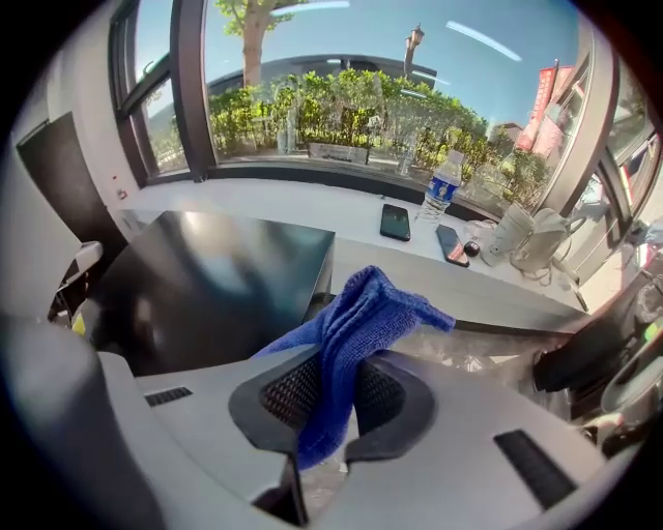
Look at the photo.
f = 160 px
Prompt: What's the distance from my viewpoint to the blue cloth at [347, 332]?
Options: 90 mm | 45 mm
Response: 90 mm

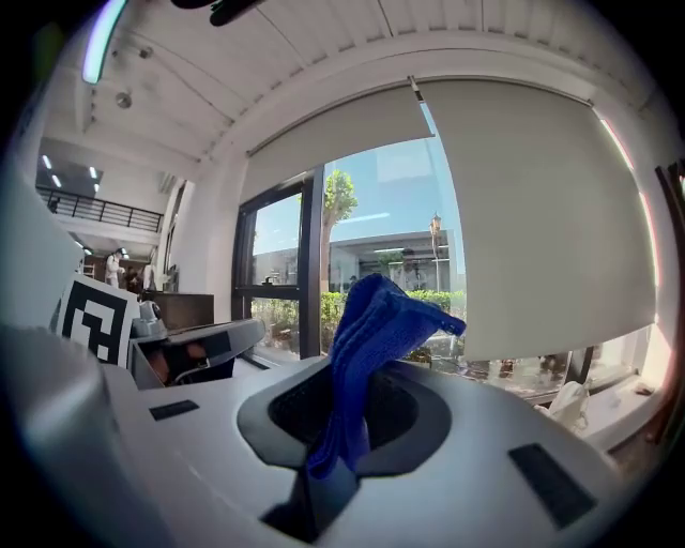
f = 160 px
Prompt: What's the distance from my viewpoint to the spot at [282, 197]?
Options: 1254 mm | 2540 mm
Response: 1254 mm

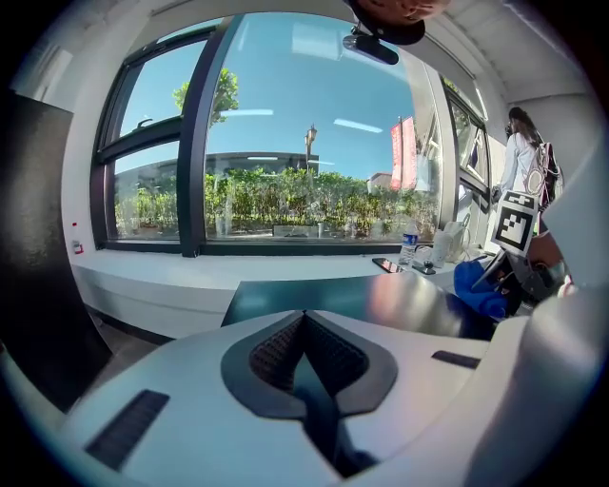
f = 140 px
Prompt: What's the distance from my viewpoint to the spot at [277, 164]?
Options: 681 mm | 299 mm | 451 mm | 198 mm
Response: 681 mm

